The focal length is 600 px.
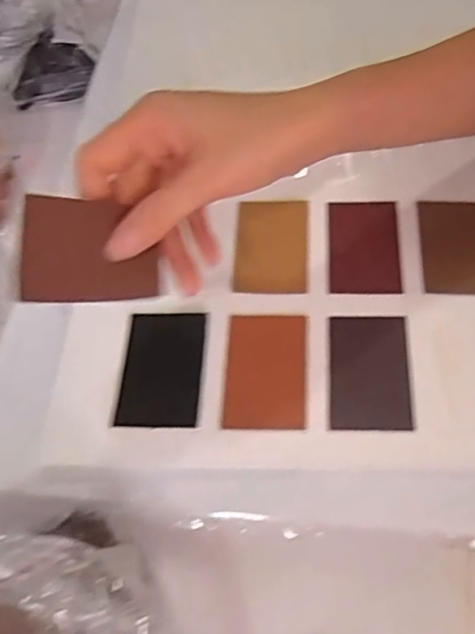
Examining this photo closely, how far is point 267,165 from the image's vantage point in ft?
0.93

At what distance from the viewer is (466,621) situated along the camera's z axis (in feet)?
1.07

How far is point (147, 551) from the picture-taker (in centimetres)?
35.3

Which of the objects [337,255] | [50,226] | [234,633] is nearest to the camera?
[50,226]

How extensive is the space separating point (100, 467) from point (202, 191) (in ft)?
0.53

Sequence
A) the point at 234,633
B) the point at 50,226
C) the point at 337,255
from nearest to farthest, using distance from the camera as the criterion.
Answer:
the point at 50,226 < the point at 234,633 < the point at 337,255

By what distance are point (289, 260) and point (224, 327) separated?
0.06 metres

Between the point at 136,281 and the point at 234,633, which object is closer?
the point at 136,281

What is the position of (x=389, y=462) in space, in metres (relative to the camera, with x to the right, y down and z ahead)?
(0.083, 0.076, 0.328)

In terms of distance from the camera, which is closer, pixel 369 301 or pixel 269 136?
pixel 269 136

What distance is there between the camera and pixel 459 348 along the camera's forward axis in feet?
1.14

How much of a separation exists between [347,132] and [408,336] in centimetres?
13.1

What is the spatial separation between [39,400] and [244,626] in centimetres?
16.4

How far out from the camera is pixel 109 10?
52.8cm

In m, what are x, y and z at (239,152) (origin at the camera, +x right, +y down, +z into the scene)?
(0.001, -0.079, 0.278)

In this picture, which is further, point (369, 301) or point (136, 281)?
point (369, 301)

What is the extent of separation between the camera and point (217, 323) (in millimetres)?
372

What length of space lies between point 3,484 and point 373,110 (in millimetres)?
282

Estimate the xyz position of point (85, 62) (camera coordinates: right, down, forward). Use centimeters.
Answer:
(-12.2, -20.7, 47.5)

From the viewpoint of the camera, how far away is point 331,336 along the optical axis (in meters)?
0.36

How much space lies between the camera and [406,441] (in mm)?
330

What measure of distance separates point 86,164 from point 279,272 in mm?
138

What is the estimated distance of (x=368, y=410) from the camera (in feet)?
1.12
